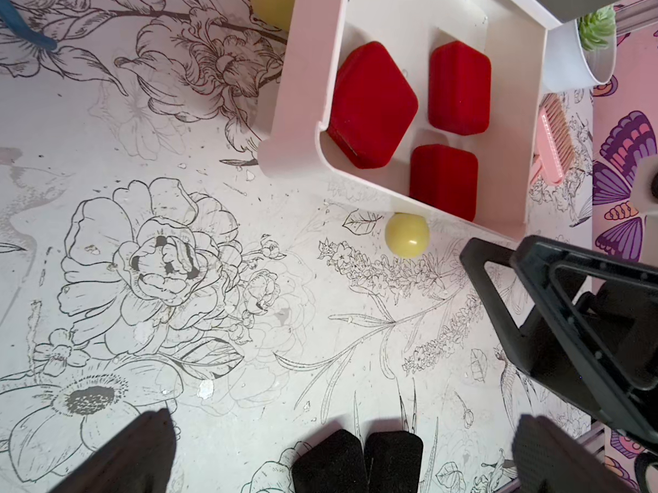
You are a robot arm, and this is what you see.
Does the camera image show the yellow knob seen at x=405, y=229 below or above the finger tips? In the camera image, the yellow knob seen at x=405, y=229 is above the finger tips.
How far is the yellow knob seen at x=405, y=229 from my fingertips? About 14.7 cm from the yellow knob seen at x=405, y=229.
